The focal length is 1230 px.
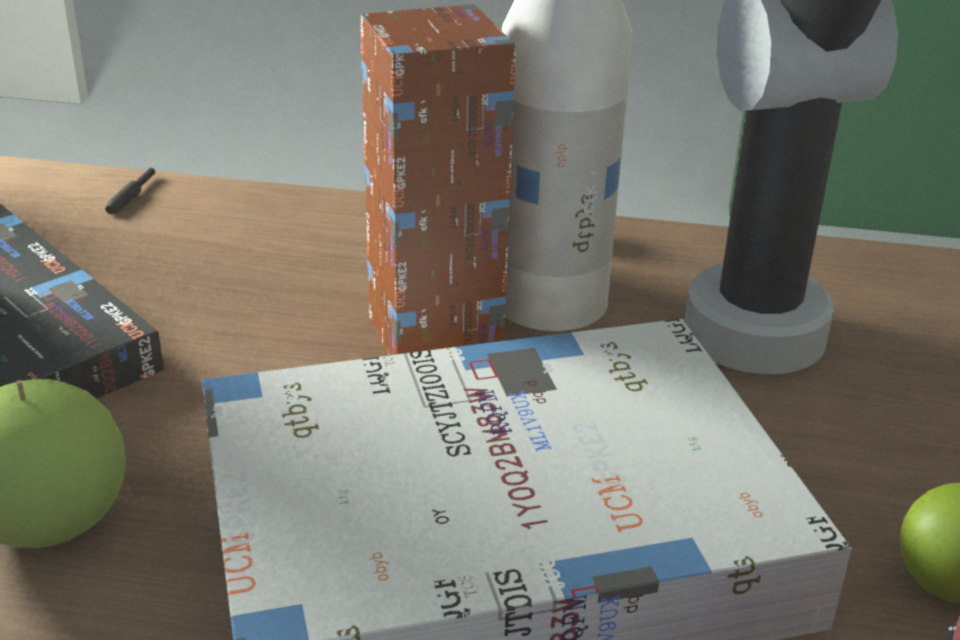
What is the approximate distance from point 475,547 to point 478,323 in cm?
22.3

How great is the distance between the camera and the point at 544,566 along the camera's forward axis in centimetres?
53.0

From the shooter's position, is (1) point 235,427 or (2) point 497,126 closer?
(1) point 235,427

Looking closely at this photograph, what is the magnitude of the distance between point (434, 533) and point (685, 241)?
412mm

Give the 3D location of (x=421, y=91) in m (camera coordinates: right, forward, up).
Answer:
(-0.031, 0.648, 0.121)

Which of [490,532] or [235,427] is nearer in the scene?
[490,532]

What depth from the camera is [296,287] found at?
2.699ft

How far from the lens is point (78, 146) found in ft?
9.13

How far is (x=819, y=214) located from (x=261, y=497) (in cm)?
36.8

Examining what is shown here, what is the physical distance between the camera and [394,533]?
0.55 m

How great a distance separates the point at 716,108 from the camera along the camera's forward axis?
3059 millimetres

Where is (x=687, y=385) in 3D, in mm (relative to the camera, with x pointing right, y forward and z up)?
(109, 647, -35)

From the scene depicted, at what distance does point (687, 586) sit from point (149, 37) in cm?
316.0

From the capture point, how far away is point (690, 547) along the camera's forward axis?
543mm

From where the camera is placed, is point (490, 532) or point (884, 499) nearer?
point (490, 532)

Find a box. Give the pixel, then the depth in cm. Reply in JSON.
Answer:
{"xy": [437, 175], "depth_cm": 67.7}

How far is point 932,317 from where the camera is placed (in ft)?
2.66

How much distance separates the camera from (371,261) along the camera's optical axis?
76.0 centimetres
